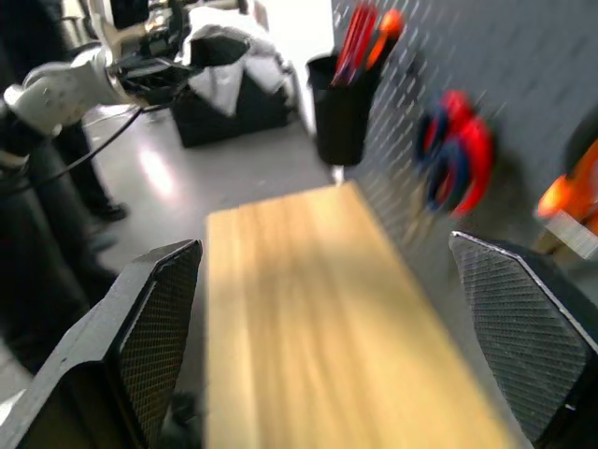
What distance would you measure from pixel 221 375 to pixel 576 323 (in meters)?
0.42

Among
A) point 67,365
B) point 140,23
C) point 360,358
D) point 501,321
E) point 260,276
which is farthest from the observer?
point 260,276

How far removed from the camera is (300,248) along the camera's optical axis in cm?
57.7

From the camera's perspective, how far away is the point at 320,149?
43.4 centimetres

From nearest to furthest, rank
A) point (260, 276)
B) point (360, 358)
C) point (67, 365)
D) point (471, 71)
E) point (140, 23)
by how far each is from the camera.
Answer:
point (67, 365), point (471, 71), point (140, 23), point (360, 358), point (260, 276)

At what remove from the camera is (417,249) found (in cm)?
46.6

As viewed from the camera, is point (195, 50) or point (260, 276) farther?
point (260, 276)

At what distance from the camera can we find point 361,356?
1.360ft

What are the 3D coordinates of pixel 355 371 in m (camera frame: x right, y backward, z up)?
(0.066, -0.401, -0.162)

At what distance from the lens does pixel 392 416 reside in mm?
357

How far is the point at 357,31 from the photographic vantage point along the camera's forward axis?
1.118 feet

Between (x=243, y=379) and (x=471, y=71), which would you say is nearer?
(x=471, y=71)

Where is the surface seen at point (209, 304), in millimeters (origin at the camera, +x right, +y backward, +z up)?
(-119, -515, -113)

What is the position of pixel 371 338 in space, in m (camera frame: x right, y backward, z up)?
(0.090, -0.431, -0.134)

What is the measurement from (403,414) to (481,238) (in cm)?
32.8

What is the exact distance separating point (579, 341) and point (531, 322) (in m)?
0.01

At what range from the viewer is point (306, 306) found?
48.4cm

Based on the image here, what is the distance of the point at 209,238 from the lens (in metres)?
0.64

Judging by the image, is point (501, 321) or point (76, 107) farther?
point (76, 107)

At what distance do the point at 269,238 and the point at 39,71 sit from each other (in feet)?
1.21

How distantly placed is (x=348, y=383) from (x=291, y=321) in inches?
4.26

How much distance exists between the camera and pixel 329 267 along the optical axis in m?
0.53

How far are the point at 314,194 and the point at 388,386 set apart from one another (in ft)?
1.28
